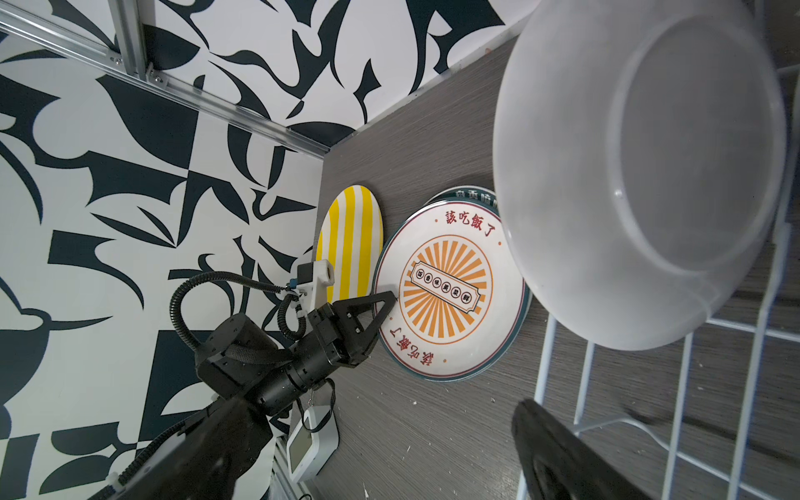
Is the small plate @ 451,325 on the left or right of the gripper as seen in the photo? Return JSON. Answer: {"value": "right"}
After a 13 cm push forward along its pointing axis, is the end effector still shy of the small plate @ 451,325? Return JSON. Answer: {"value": true}
